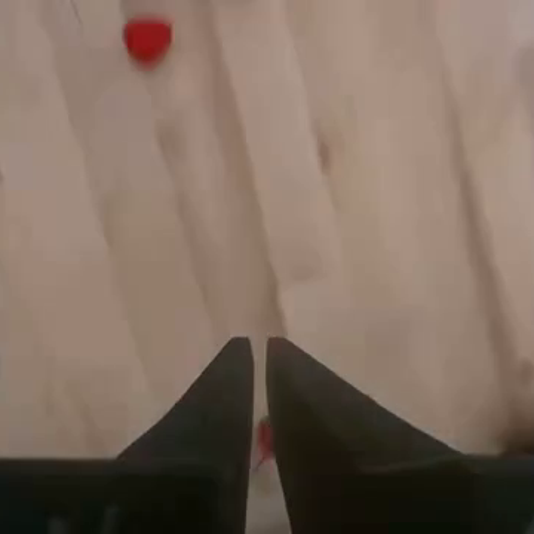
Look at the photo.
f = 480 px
**What lateral offset do the fingertips have to make up to be aligned with the tiny red ball at column 146, row 37? Answer in cm. Use a full sentence.**
Measured left/right from the fingertips, the tiny red ball at column 146, row 37 sits 5.0cm to the left.

**Along the direction of approach, how far does the tiny red ball at column 146, row 37 lie ahead of the tips? Answer in cm. Use a full sentence.**
Along the gripper's pointing direction, the tiny red ball at column 146, row 37 lies ahead of the fingertips by 19.4cm.

